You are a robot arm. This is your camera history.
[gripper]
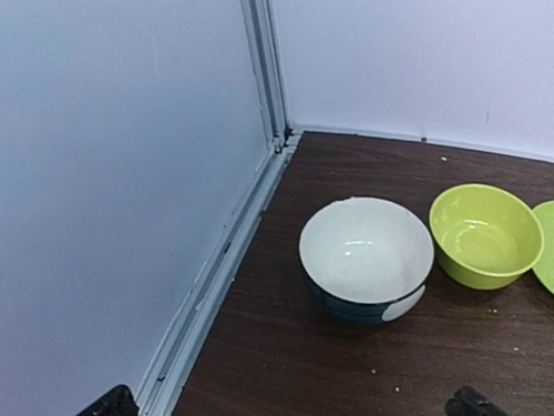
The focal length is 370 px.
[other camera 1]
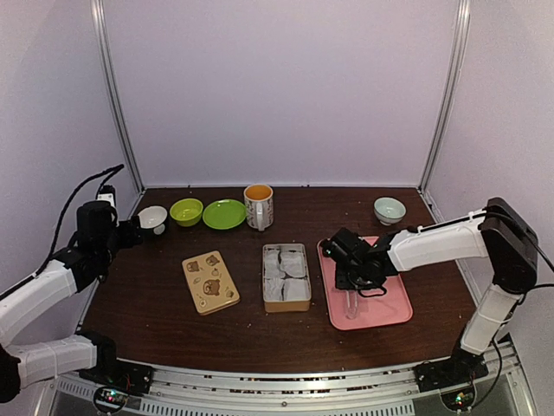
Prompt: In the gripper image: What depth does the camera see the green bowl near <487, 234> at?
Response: About 34.0 centimetres.

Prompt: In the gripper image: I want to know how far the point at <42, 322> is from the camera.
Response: About 21.8 centimetres.

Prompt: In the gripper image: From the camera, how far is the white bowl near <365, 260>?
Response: About 33.6 centimetres.

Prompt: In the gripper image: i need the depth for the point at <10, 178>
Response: About 19.0 centimetres.

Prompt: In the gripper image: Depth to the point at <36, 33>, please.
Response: About 18.7 centimetres.

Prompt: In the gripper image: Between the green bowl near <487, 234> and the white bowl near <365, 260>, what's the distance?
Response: About 13.4 centimetres.

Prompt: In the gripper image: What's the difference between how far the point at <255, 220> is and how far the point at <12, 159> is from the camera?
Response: About 24.6 centimetres.

